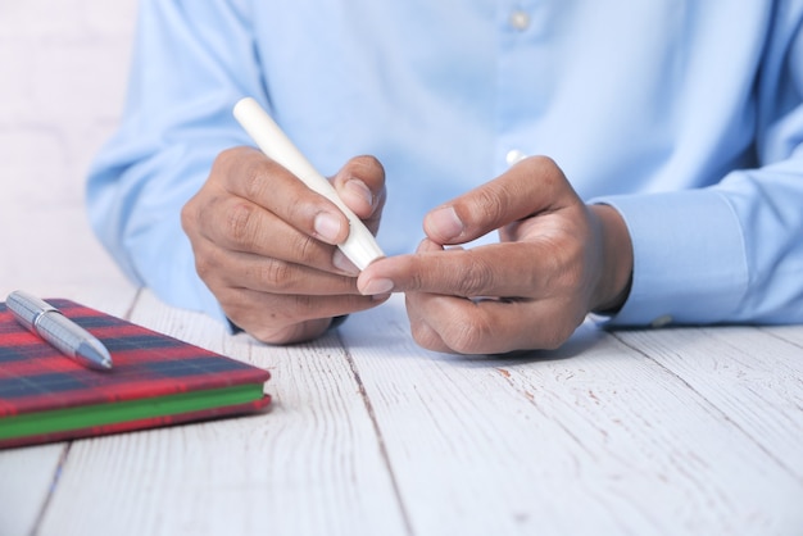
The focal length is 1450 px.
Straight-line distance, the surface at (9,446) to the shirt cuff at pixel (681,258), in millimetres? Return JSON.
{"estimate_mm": 359}
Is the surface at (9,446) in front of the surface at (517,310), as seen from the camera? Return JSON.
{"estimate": true}
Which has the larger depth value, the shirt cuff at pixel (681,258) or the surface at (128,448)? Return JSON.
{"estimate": "shirt cuff at pixel (681,258)"}
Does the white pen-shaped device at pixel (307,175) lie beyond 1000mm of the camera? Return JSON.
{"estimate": false}
